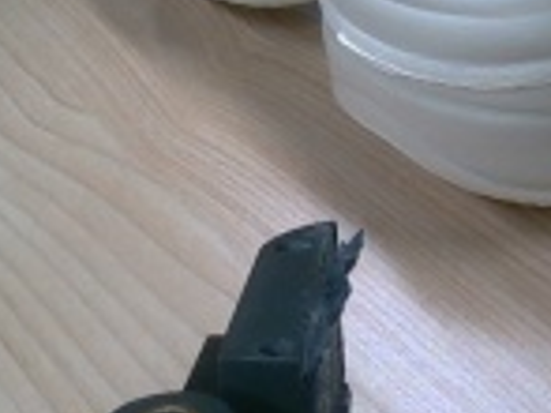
### How much is the distance from point x=1, y=358 to point x=69, y=148? [cm]
6.8

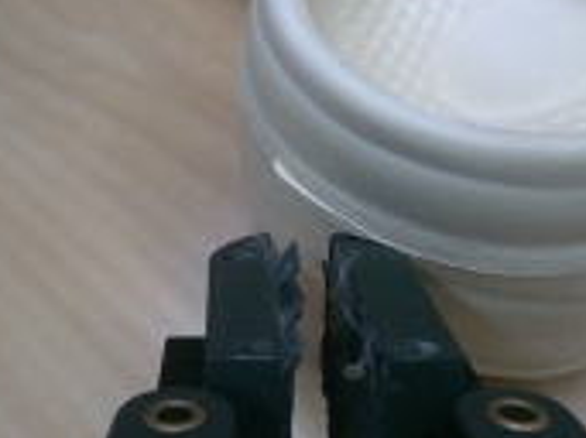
### How much is the distance from point x=118, y=224 to point x=392, y=66? [cm]
7.1

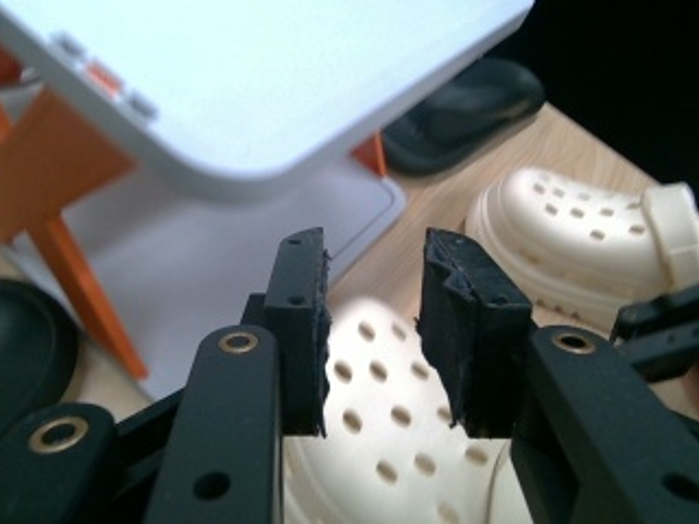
### How much is the distance from point x=212, y=444 to point x=383, y=313? [cm]
18.7

